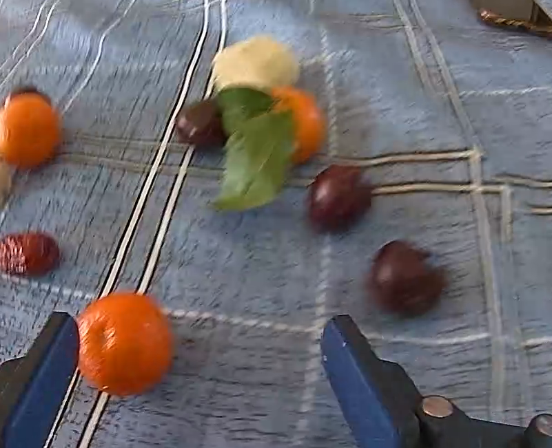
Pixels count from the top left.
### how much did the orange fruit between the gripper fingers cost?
i can't tell its price from a photo.

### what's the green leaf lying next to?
it's next to a dark round fruit and partly covers an orange one.

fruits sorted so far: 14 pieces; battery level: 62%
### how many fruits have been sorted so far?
14 pieces

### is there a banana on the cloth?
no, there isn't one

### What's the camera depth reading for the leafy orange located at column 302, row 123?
The leafy orange located at column 302, row 123 sits about 18.2cm away.

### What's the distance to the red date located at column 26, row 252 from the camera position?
I'd estimate 15.3cm.

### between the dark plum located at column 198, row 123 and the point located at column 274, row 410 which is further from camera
I think the dark plum.

